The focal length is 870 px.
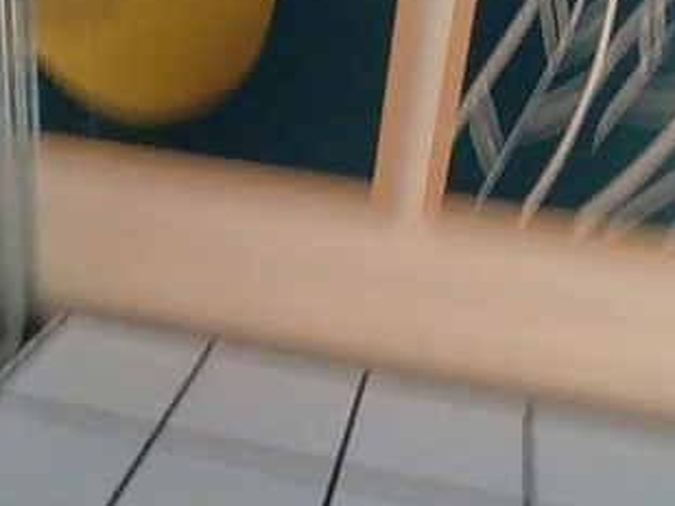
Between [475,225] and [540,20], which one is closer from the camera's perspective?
[540,20]

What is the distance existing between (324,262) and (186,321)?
0.341ft

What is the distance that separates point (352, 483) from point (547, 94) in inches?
9.21

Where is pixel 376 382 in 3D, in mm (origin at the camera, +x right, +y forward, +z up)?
(24, 531, -80)

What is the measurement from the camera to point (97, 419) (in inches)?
18.32

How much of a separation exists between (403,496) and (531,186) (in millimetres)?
190

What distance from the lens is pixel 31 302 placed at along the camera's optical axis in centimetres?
57.3

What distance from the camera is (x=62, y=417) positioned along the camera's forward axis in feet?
1.521

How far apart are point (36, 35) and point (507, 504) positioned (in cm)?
38.2

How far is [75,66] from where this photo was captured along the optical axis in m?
0.521

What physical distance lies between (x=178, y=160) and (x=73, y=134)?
0.070 meters

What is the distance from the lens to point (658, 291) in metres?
0.507

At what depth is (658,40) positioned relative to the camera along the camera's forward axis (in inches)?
18.11

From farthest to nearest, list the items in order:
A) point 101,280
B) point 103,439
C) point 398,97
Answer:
point 101,280 > point 398,97 > point 103,439

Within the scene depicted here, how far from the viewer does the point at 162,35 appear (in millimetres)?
505

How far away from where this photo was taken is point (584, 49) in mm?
468

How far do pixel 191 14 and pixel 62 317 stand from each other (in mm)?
213

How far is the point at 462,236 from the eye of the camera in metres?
0.518

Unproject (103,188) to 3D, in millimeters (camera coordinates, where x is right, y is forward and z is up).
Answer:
(-150, 546, 41)

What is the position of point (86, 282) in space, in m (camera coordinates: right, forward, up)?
(-0.169, 0.572, -0.020)

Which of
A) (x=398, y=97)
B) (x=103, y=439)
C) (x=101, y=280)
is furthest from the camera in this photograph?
(x=101, y=280)

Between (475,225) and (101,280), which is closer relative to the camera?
(475,225)

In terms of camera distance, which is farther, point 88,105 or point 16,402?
point 88,105
